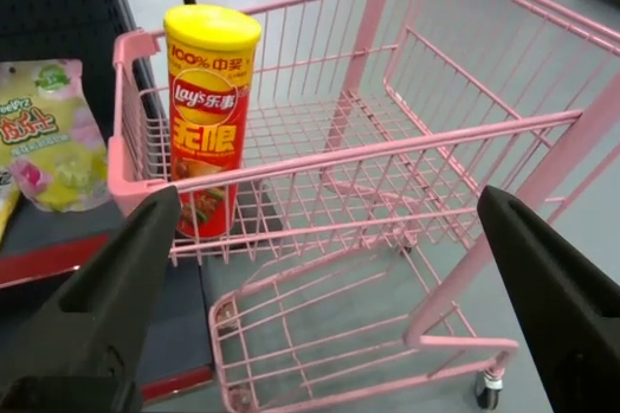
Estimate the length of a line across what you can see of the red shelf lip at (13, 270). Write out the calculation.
Physical size ≈ 4.2 cm
Endpoints: (10, 255), (17, 284)
Apparent size = √((17 - 10)² + (284 - 255)²) = 30 px
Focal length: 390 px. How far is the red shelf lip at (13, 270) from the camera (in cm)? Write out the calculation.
Distance = focal length × physical size / apparent size = 390 × 4.2 / 30 = 54.6 cm
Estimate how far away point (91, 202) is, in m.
0.571
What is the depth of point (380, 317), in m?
0.981
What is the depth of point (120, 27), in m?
0.627
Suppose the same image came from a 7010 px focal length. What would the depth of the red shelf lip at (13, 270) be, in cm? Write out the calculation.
Distance = focal length × physical size / apparent size = 7010 × 4.2 / 30 = 981.4 cm
